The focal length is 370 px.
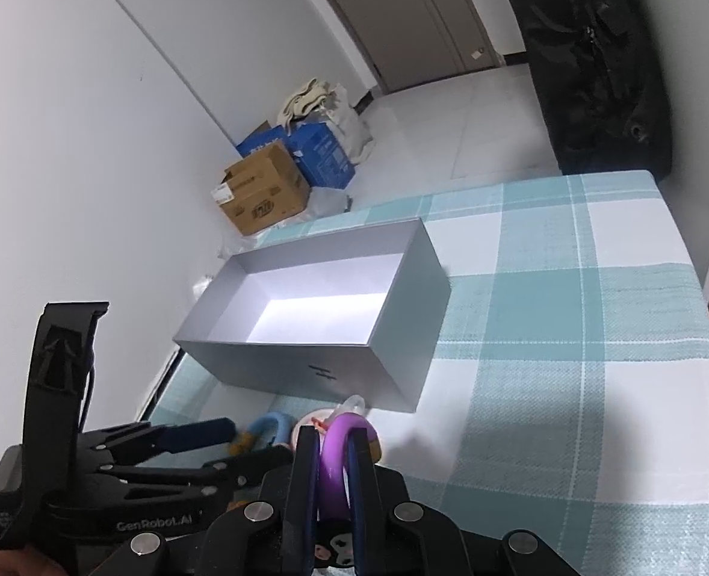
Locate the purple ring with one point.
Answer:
(334,459)

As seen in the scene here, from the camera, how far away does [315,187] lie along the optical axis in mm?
1365

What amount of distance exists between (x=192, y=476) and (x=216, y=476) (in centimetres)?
1.2

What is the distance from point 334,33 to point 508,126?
152.1cm

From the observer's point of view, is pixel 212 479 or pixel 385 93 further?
pixel 385 93

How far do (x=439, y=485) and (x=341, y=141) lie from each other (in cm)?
155.4

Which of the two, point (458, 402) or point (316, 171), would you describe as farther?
point (316, 171)

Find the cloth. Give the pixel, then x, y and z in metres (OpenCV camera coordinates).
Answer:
[566, 345], at (0.119, 0.028, 0.182)

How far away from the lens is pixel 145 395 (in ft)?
3.279

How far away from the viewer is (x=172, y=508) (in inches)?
4.68

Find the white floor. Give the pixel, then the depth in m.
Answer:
[445, 116], 1.659 m

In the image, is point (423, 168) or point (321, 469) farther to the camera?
point (423, 168)

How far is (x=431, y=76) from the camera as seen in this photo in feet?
7.249

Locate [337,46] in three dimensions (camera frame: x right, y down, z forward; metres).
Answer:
(-0.085, -1.656, 2.138)

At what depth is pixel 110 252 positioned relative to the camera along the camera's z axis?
0.943m

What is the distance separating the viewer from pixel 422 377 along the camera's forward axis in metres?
0.208

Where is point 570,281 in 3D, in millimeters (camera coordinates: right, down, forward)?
(138, -9, 209)

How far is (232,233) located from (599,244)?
1301 millimetres

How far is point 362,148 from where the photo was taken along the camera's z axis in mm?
1680

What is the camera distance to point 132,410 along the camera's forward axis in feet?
3.115
